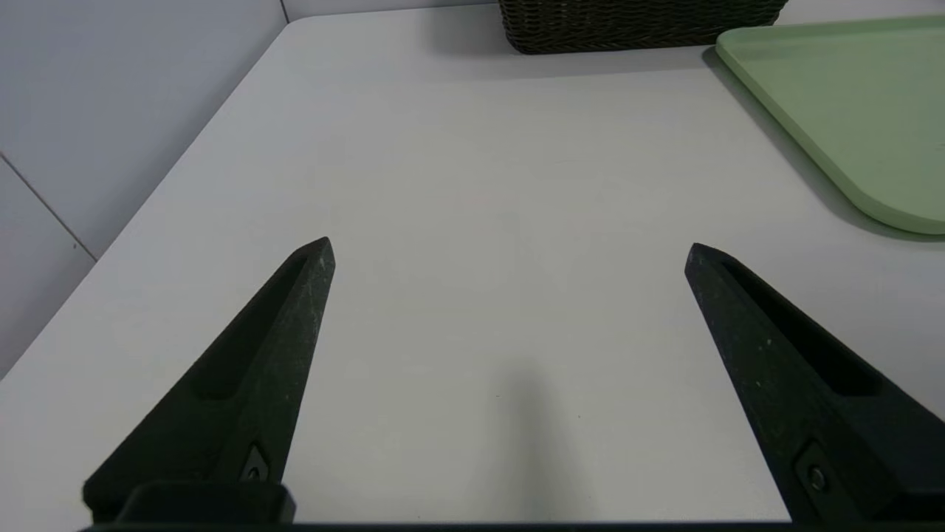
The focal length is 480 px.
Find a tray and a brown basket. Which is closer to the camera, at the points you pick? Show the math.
Tray: at (849, 103), depth: about 33.4 cm
Brown basket: at (635, 22), depth: about 41.0 cm
Compare the depths: 33.4 < 41.0
Closer to the camera: tray
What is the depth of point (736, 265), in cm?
10.8
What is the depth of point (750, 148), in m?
0.308
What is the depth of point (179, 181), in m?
0.328
